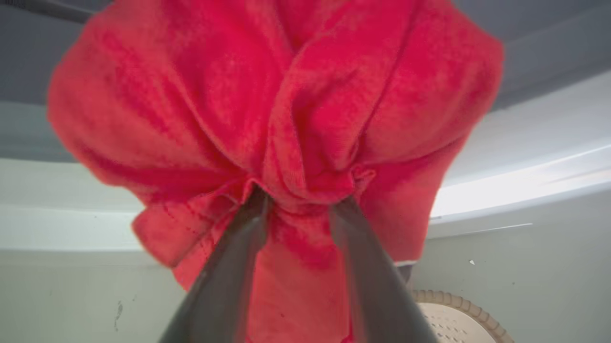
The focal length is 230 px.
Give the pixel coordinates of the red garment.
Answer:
[286, 95]

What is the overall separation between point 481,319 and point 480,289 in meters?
0.18

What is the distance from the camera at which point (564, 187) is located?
11.5 cm

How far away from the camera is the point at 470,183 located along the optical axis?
0.13 m

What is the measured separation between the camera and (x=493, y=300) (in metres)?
0.32

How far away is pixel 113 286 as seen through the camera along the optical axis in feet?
1.17

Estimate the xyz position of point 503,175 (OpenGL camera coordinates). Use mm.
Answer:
(108, -7, -123)

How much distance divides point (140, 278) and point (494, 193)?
459mm

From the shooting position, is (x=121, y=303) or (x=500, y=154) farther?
(x=121, y=303)

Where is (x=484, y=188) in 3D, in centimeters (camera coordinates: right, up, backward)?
(10.4, -1.5, -13.1)

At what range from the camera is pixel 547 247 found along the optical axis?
341 mm

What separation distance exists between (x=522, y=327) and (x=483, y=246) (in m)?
0.11

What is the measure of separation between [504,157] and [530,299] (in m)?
0.36

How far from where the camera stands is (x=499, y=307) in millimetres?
315

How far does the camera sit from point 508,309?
0.31 m

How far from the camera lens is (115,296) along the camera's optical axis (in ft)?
1.15
